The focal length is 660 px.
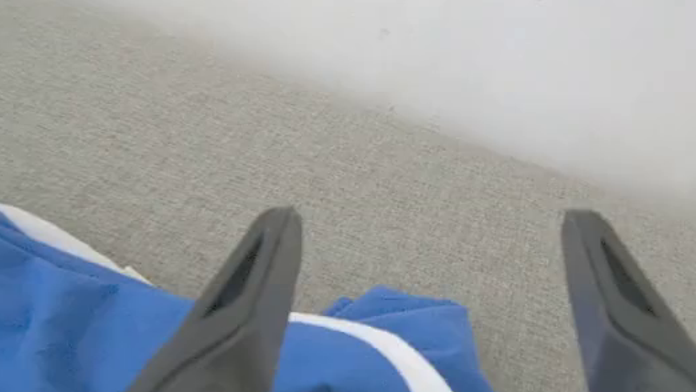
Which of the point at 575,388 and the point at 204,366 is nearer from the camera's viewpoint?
the point at 204,366

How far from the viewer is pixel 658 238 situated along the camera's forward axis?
1.031 feet

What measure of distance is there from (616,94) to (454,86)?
0.341ft

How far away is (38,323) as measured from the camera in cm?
23.5

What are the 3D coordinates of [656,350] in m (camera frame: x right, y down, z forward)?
(0.038, 0.019, 0.076)

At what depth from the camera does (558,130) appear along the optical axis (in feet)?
1.344

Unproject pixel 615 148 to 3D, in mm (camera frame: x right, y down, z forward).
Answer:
(170, -31, 401)

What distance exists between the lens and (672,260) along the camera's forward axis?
0.301 meters

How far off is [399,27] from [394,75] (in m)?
0.036

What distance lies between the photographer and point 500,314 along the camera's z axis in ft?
0.876

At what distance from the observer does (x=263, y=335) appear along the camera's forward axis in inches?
3.61

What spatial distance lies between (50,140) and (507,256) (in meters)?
0.225

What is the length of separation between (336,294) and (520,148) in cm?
21.3

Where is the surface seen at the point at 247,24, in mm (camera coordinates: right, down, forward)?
(-68, -119, 467)

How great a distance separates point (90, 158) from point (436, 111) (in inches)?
8.57

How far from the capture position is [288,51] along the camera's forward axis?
18.33 inches

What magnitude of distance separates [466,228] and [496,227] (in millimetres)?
16

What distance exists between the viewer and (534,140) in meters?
0.423

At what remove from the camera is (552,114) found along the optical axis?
1.329 ft
